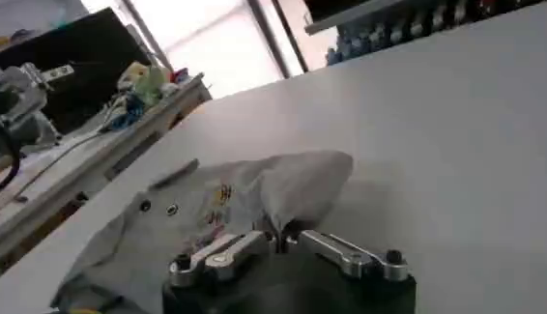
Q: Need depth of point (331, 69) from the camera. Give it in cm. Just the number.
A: 55.0
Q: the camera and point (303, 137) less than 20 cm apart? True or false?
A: False
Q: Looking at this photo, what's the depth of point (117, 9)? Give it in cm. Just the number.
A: 281.4
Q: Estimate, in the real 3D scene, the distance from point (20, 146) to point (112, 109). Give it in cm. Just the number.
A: 92.3
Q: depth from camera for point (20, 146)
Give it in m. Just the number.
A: 0.335
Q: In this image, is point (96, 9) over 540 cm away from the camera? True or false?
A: False
